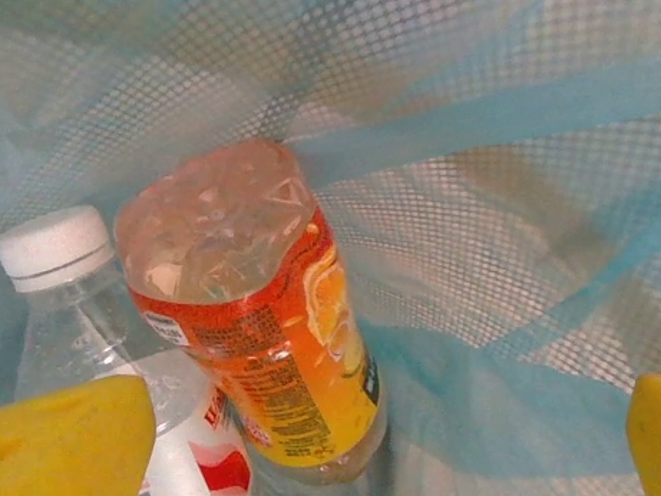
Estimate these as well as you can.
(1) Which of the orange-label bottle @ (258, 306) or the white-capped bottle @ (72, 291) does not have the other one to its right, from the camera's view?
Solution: the orange-label bottle
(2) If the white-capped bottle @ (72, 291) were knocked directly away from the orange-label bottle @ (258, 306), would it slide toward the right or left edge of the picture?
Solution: left
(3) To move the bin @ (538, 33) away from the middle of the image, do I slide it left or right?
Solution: right
